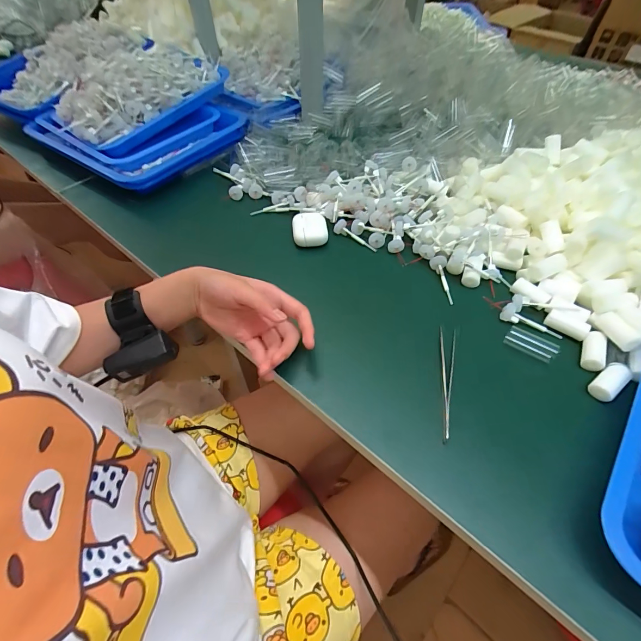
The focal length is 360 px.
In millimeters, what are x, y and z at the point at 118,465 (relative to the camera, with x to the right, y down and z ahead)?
(-157, 113, 276)

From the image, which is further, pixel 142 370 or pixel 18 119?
pixel 18 119

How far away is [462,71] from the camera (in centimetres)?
67.8

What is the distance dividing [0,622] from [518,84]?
0.864 m

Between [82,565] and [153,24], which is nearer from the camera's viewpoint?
[82,565]

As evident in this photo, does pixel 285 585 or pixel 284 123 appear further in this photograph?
pixel 284 123

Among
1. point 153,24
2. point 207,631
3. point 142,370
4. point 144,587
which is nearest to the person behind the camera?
point 144,587

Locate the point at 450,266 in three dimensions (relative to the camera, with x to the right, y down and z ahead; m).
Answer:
(0.166, -0.068, 0.453)

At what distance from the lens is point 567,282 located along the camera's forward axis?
1.362ft

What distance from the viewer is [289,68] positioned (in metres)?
0.701

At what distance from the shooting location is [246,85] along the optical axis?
71.4 cm

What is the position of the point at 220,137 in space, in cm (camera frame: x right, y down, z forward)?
(-17.4, -31.7, 61.4)

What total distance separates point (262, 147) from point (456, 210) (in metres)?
0.352

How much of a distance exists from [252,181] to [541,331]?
45.7 cm

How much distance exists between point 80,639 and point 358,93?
792 millimetres

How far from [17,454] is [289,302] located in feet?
0.771

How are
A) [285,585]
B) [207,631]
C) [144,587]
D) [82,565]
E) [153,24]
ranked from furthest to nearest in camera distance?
[153,24]
[285,585]
[207,631]
[144,587]
[82,565]

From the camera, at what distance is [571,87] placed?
24.18 inches

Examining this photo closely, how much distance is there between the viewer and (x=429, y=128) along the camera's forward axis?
25.43 inches

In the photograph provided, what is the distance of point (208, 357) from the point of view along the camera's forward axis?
1.282m

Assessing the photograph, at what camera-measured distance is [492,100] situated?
0.633 meters

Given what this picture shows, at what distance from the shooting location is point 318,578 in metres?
0.419

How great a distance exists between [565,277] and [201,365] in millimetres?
1140
